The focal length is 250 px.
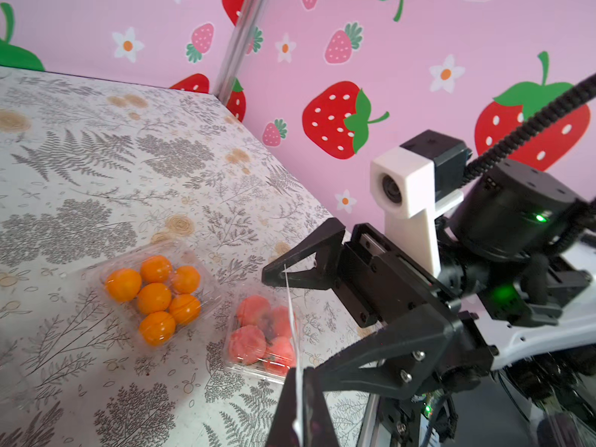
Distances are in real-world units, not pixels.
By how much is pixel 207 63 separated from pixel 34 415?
0.744 m

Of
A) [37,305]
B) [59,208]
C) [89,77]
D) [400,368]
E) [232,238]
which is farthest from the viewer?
[89,77]

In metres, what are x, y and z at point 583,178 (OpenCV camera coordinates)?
(0.519, -0.076, 0.448)

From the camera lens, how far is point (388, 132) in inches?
23.68

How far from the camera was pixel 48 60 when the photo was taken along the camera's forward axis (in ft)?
1.483

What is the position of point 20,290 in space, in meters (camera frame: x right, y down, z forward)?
(-0.254, 0.057, 0.237)

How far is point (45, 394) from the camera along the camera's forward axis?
0.663 ft

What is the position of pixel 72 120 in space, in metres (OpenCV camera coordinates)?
(-0.345, -0.148, 0.403)

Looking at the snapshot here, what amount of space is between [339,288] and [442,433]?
352 millimetres

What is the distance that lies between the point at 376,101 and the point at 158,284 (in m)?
0.569

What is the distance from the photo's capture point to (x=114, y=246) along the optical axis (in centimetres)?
30.8

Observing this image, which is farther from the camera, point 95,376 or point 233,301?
point 233,301

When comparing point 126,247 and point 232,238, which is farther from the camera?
point 232,238

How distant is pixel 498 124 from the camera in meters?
0.492

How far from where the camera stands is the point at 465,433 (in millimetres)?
397

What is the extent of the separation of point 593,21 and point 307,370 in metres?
0.663

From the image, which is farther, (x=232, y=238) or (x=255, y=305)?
(x=232, y=238)

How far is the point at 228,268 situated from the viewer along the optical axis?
378 mm

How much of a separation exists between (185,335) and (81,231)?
0.545 ft

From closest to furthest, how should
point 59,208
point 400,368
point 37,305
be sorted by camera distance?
point 400,368 < point 37,305 < point 59,208

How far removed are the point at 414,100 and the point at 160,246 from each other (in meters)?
0.563

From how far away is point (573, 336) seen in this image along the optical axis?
261 mm

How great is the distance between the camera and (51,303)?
0.241 m
